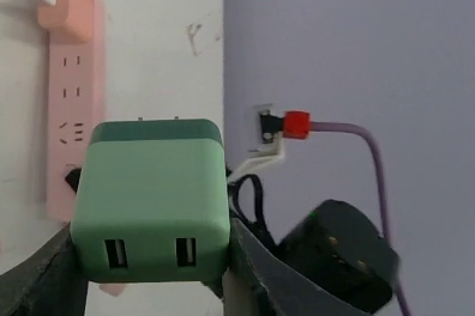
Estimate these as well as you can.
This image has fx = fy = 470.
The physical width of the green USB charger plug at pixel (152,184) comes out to 4.0 cm.
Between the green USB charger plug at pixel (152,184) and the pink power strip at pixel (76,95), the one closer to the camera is the green USB charger plug.
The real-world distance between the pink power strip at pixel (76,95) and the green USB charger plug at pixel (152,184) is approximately 29.3 cm.
